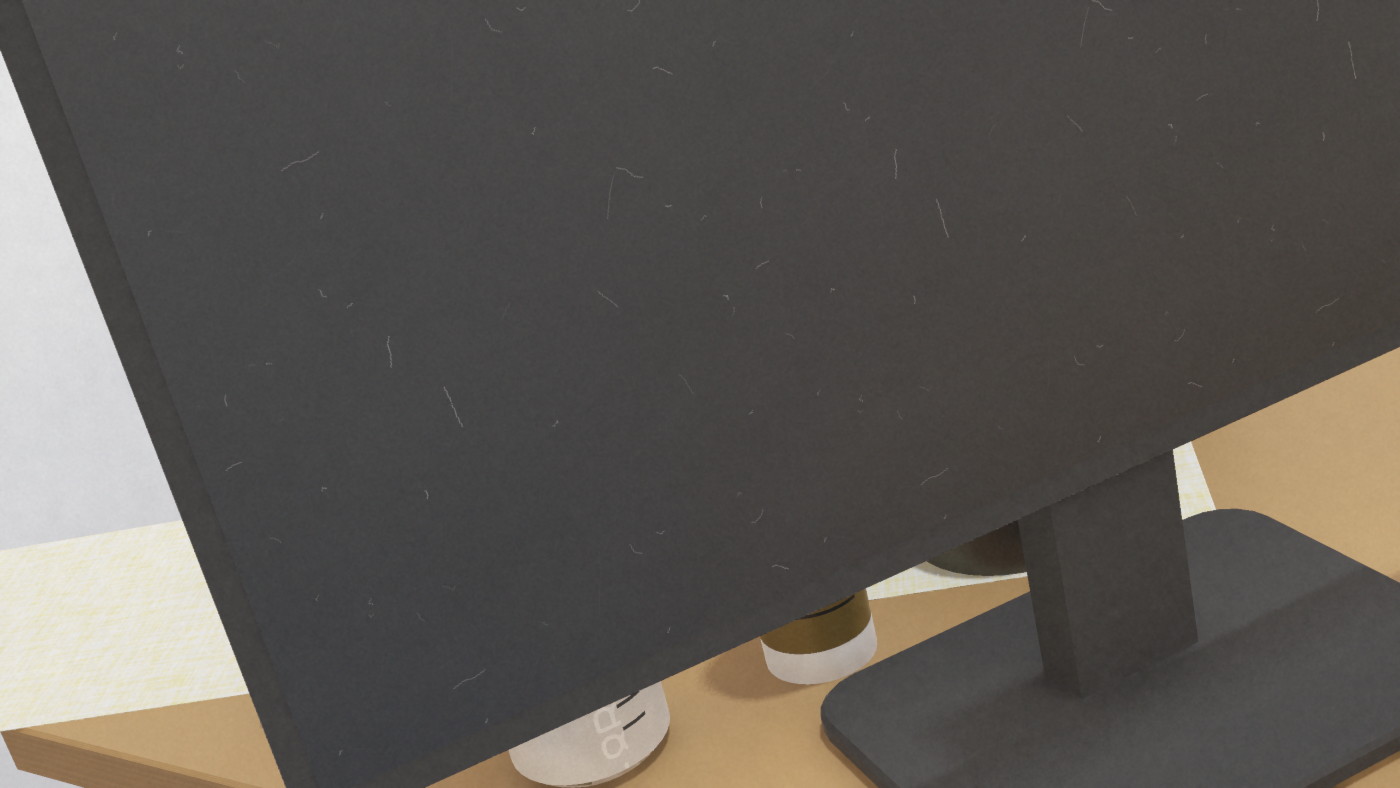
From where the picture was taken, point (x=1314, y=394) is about 0.885 m away.
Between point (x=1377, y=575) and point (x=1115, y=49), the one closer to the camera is point (x=1115, y=49).
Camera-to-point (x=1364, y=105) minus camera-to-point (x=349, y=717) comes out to 0.097 m.
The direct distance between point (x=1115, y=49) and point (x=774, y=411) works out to 0.164 m.
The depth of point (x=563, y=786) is 0.725 m.
